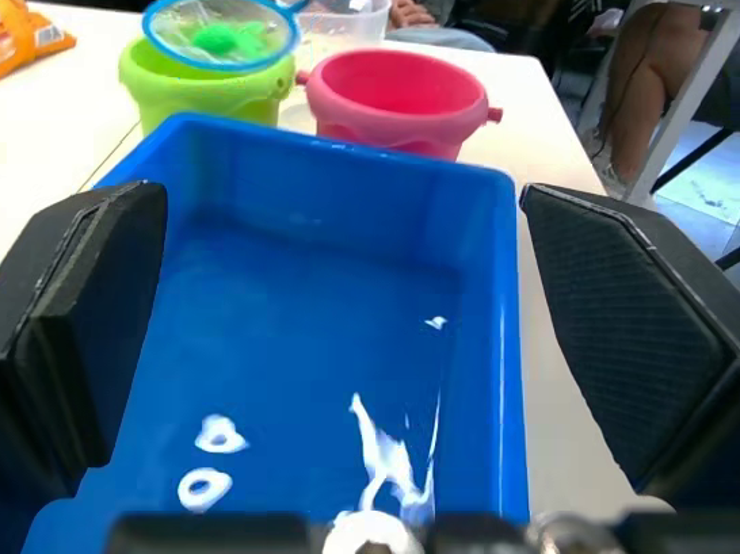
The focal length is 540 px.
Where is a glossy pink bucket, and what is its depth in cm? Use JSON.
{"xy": [401, 100], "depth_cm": 37.7}
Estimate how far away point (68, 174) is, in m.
0.390
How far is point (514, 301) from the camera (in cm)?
19.4
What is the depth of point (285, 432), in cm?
21.5
